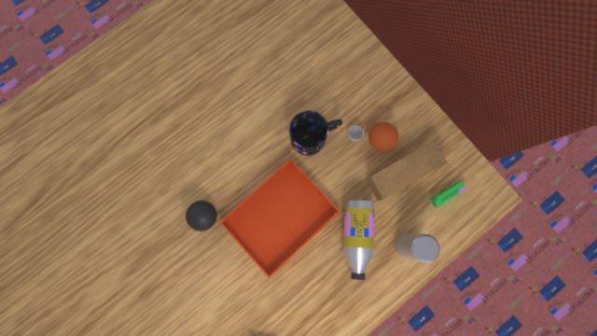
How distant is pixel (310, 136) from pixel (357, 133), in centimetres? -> 11.1cm
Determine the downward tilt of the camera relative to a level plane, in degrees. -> 81 deg
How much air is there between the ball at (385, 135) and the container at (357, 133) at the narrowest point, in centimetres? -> 1.1cm
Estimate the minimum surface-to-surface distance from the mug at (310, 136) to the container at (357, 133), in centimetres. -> 2.3cm
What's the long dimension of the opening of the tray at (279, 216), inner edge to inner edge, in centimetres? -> 20.0cm
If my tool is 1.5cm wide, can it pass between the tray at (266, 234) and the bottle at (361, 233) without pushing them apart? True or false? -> false
